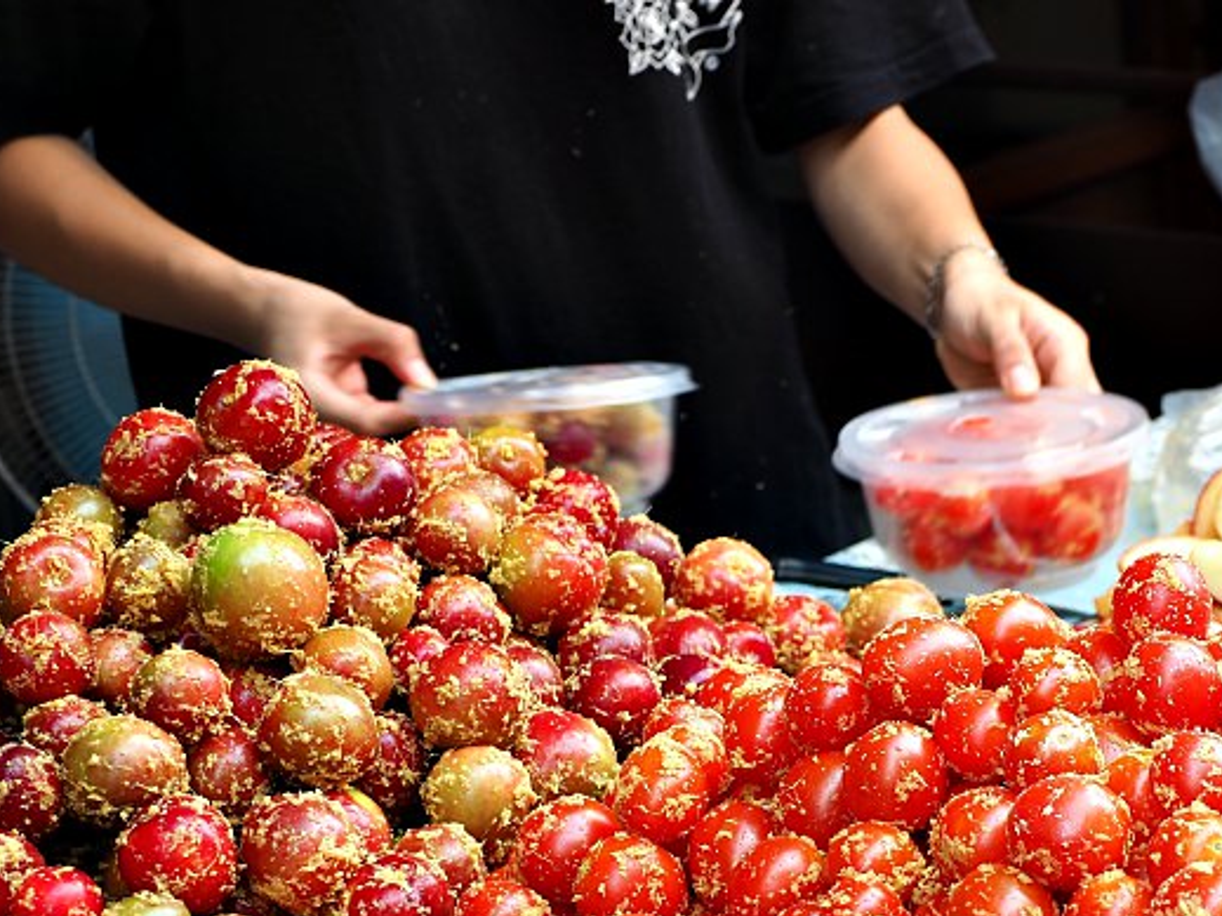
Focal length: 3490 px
Input: Find the depth of the clear plastic container with lid at 994,483. No need to be exact.
Output: 1.6 m
Input: In this photo, does the spot at 234,81 lie less than 3 m from the point the shot was taken from? True or false?
Output: true
Input: What's the depth to the electric fan? No need to be exact.
Output: 2.4 m
Input: Looking at this photo, what's the depth of the spot at 867,76? No need to be exact.
Output: 1.8 m
Input: is the spot at 1159,149 further away than 1.3 m from cam
True or false?
Output: true
Input: Need depth of the spot at 382,269 from the camera. No need to be exact.
Output: 1.8 m
